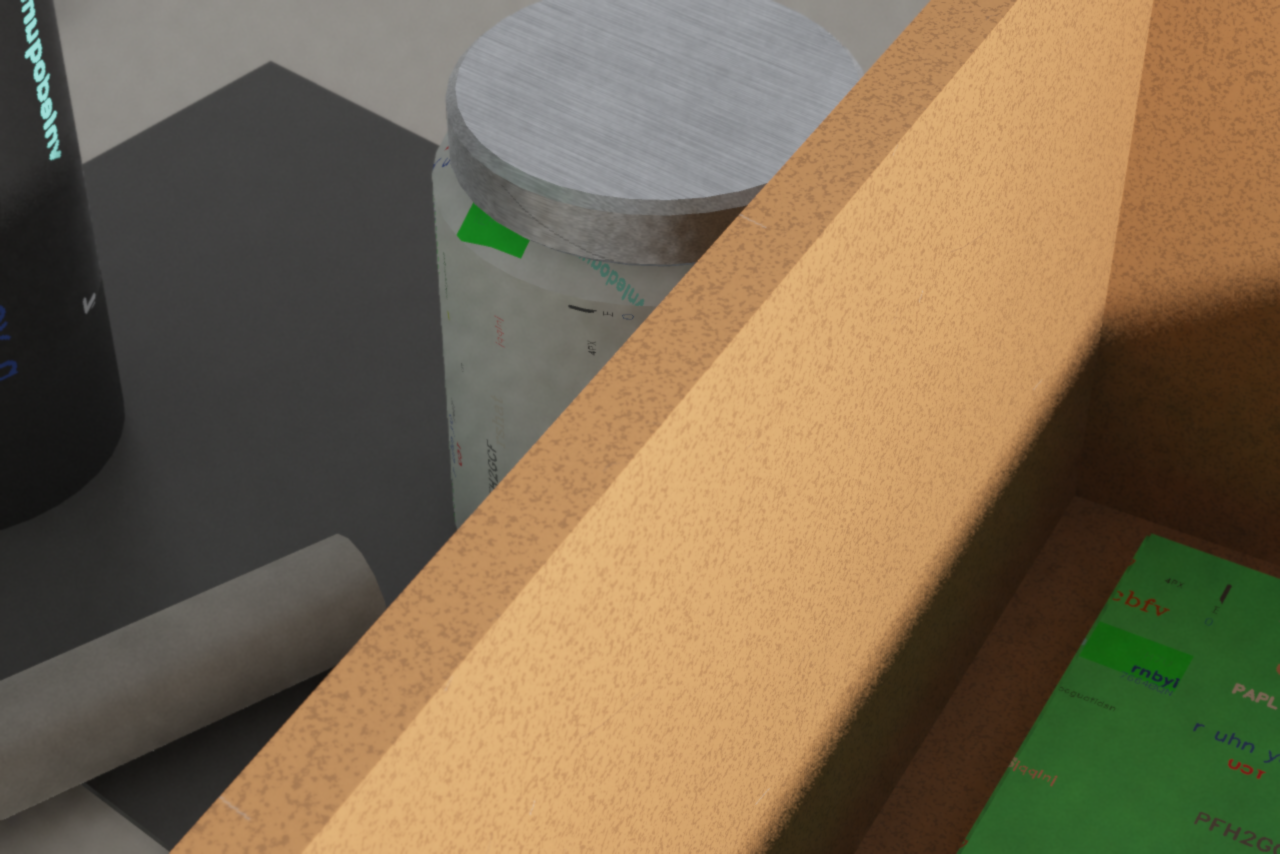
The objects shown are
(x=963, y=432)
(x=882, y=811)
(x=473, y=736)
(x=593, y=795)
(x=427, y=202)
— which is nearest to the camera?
(x=473, y=736)

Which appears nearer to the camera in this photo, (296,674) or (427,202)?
(296,674)

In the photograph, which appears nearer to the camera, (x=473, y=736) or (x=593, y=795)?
(x=473, y=736)

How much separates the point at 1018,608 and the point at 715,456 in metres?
0.207

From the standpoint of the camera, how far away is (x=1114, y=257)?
1.635 ft

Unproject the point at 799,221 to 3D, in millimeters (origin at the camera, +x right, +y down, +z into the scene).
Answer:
(22, -28, 335)

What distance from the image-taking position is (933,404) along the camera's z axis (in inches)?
16.21

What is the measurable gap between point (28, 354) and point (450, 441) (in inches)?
3.61

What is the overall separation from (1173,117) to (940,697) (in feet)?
0.405

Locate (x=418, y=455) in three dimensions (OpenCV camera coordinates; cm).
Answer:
(-5.1, 0.7, 55.6)

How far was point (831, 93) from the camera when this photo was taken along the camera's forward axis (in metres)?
0.465

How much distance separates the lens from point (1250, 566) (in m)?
0.524

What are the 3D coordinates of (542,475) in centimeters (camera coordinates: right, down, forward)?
(-1.2, 0.6, 29.4)

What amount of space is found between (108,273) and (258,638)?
0.162 meters

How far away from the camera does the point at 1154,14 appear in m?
0.461

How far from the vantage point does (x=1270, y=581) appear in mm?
503

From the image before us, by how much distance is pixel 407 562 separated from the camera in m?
0.529

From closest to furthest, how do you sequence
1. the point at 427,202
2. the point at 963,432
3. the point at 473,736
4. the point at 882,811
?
the point at 473,736
the point at 963,432
the point at 882,811
the point at 427,202

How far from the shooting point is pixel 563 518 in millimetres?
288

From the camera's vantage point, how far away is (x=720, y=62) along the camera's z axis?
0.473 metres

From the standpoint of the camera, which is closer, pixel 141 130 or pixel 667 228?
pixel 667 228

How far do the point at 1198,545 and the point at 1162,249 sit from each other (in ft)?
0.243

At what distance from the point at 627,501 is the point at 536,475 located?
0.042 ft
